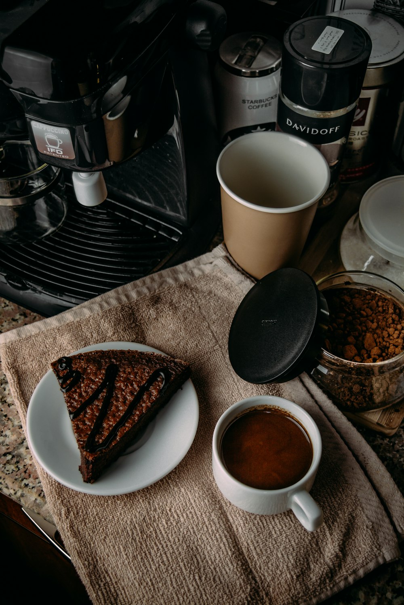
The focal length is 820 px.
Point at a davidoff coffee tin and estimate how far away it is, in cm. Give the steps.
Position in the image: (321, 84)
Edges: (320, 206), (327, 15)
Size in pixels = sqrt((327 - 320)^2 + (206 - 15)^2) = 191 px
Real size ≈ 15.8 cm
Distance = focal length * real size / size in pixels = 820 * 15.8 / 191 = 67.8 cm
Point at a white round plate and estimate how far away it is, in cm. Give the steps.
Position in the image: (137, 457)
Edges: (26, 435), (192, 439)
Size in pixels = sqrt((192 - 26)^2 + (439 - 435)^2) = 166 px
Real size ≈ 13.4 cm
Distance = focal length * real size / size in pixels = 820 * 13.4 / 166 = 66.2 cm
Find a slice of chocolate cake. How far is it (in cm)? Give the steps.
Position in the image: (114, 399)
Edges: (78, 467), (155, 353)
Size in pixels = sqrt((155 - 78)^2 + (467 - 353)^2) = 138 px
Real size ≈ 11.3 cm
Distance = focal length * real size / size in pixels = 820 * 11.3 / 138 = 67.1 cm
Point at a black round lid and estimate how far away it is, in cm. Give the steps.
Position in the image: (278, 327)
Edges: (250, 382), (306, 273)
Size in pixels = sqrt((306 - 250)^2 + (382 - 273)^2) = 123 px
Real size ≈ 10.2 cm
Distance = focal length * real size / size in pixels = 820 * 10.2 / 123 = 68.0 cm
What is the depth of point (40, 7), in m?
0.57
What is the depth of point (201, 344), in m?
0.73
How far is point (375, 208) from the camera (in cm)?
75.3
